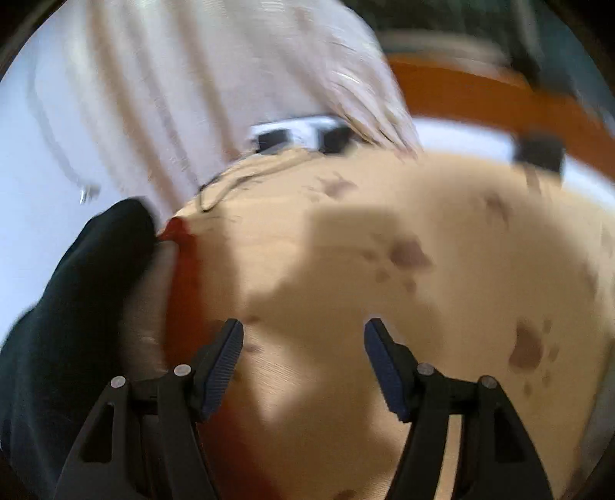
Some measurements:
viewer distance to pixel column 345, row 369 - 5 in.
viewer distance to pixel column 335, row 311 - 6 in.
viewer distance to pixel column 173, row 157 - 21 in.
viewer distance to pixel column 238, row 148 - 18 in.
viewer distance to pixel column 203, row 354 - 3 in.
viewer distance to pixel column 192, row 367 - 3 in.
